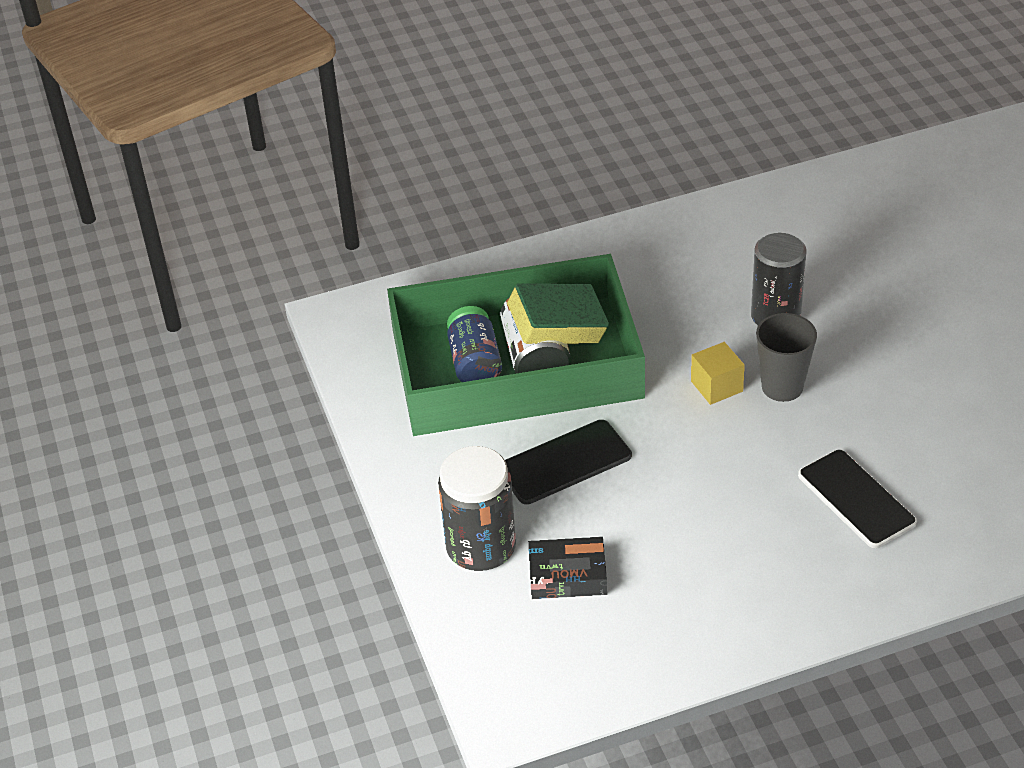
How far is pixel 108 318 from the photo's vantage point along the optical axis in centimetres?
338.4

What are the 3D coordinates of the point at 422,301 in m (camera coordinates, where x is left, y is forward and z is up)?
(0.118, 2.411, 0.109)

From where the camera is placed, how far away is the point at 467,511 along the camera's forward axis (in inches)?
81.35

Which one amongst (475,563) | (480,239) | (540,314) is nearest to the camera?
(475,563)

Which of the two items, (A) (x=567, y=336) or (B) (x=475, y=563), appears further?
(A) (x=567, y=336)

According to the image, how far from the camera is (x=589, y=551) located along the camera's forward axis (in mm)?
2123

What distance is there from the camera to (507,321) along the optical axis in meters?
2.363

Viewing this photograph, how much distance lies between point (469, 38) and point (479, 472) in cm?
206.6

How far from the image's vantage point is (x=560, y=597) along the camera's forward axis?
2.114 m

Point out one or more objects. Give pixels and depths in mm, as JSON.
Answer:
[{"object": "jar", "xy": [477, 508], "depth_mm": 2063}]

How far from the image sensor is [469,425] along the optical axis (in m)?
2.311

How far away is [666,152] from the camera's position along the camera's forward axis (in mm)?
3646

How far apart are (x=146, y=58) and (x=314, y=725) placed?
1209mm

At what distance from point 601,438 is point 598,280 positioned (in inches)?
10.37

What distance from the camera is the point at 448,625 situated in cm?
209.5

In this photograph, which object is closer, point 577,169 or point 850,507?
point 850,507

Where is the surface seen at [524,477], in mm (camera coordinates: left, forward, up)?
(-15, 2238, -115)

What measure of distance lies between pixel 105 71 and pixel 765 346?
143.5cm
